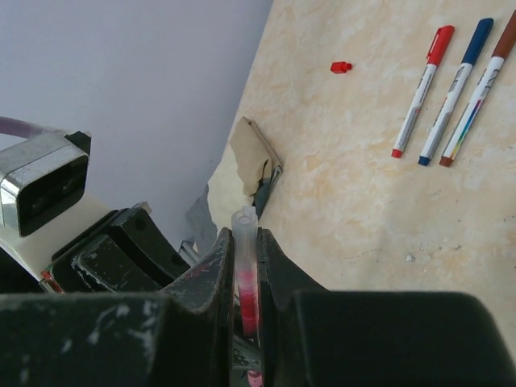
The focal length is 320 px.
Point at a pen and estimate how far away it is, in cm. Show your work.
Pixel: (484, 26)
Endpoints: (421, 165), (488, 18)
Apparent size = √((488 - 421)² + (165 - 18)²) = 162 px
Physical size ≈ 14.1 cm
Distance from the camera = focal length · physical size / apparent size = 320 · 14.1 / 162 = 27.9 cm
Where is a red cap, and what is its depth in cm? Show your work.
Pixel: (443, 35)
Endpoints: (431, 64), (447, 25)
Apparent size = √((447 - 431)² + (64 - 25)²) = 42 px
Physical size ≈ 4.0 cm
Distance from the camera = focal length · physical size / apparent size = 320 · 4.0 / 42 = 30.5 cm
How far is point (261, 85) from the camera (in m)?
0.655
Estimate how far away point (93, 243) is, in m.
0.170
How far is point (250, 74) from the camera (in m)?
0.729
